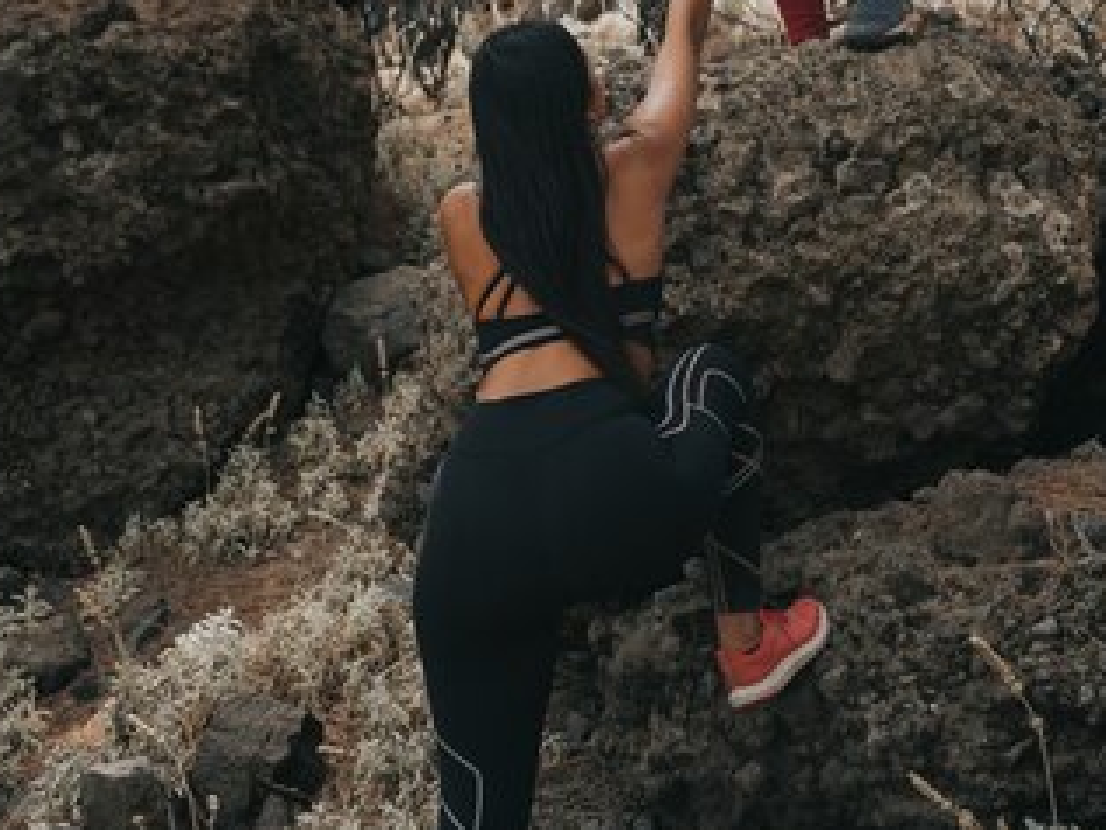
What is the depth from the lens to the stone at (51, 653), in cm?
628.1
